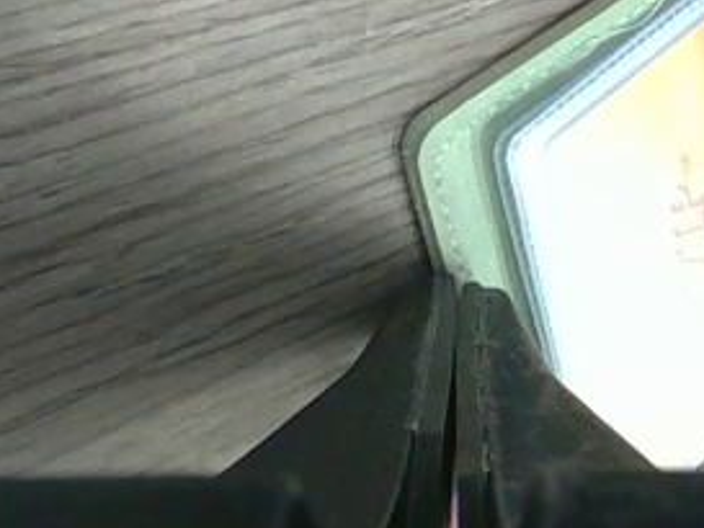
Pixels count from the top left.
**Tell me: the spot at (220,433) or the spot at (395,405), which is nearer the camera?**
spot at (395,405)

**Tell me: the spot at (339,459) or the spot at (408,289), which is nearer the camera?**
spot at (339,459)

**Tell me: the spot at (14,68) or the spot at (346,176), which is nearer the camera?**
spot at (14,68)

